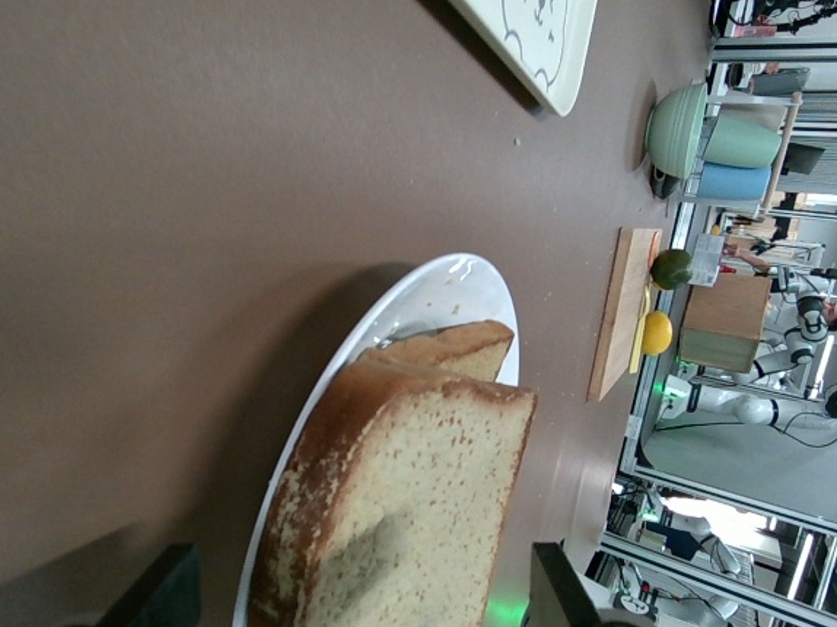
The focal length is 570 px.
Do you need to move left to be aligned with the plate near (457, 290)?
1: Yes
2: No
2: No
Do you know how far the fingertips are from the bread near (378, 547)?
0.009 m
Still short of the plate near (457, 290) after the jaws advance 0.04 m straight ahead?
1: Yes
2: No
1: Yes
